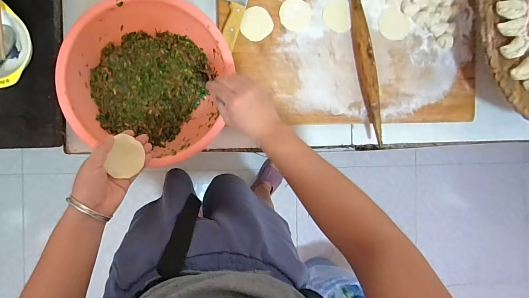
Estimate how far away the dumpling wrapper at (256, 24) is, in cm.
58.5
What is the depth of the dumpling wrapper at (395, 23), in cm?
62.4
